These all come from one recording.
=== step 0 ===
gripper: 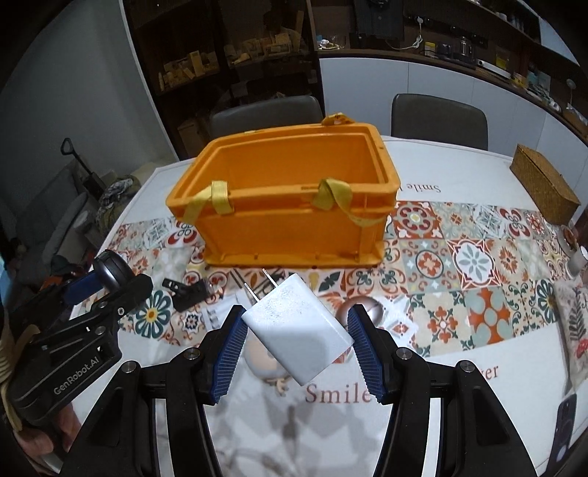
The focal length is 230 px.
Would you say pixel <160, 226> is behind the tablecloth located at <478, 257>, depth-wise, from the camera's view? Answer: Yes.
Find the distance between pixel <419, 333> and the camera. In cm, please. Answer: Around 25.4 cm.
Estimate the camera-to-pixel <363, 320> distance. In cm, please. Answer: Around 9.7 cm.
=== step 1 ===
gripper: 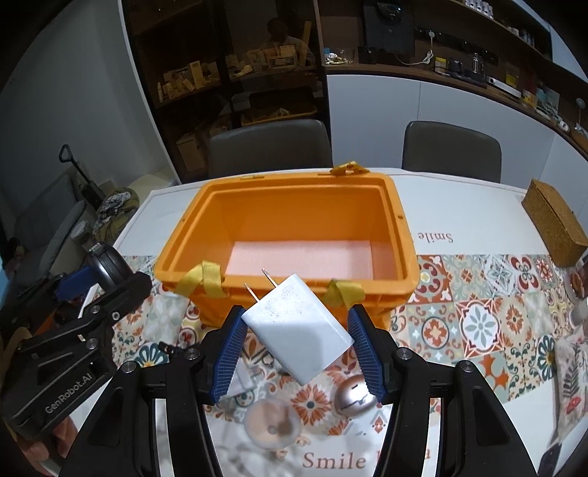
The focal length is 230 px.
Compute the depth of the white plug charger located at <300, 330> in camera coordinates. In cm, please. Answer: Around 9.7 cm.
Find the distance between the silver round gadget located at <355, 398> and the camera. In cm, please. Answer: Around 22.3 cm.
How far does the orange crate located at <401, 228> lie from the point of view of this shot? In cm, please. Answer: Around 22.9 cm.
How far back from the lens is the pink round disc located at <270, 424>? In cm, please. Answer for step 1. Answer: Around 21.0 cm.
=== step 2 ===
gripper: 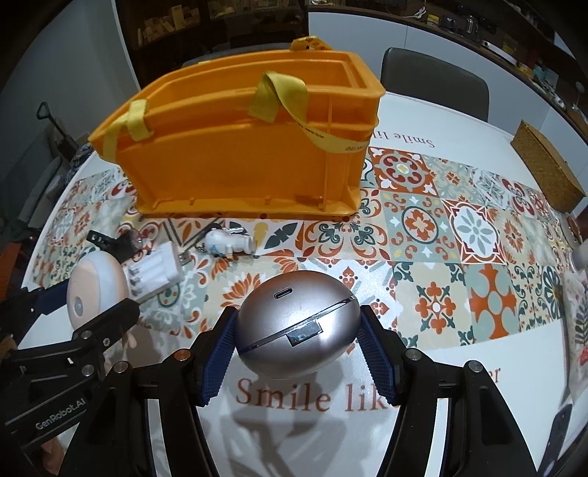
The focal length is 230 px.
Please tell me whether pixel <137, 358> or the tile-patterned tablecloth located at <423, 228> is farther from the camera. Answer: The tile-patterned tablecloth located at <423, 228>.
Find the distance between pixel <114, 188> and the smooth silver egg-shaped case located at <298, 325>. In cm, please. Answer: Around 43.2 cm.
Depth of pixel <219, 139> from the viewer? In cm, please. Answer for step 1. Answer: Around 59.9 cm.
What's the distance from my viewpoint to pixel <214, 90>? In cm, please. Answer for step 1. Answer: Around 119.9 cm.
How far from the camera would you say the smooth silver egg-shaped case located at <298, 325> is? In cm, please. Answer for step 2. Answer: Around 9.5 cm.
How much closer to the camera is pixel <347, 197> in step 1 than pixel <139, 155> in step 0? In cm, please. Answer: 103.4 cm.
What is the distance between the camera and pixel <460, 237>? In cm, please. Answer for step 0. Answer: Around 33.1 cm.
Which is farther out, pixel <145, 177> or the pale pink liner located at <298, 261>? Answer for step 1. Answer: Pixel <145, 177>.
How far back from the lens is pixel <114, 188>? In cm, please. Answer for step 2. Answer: Around 31.0 cm.
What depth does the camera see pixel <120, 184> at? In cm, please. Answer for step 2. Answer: Around 31.4 cm.
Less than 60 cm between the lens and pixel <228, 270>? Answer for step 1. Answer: Yes.
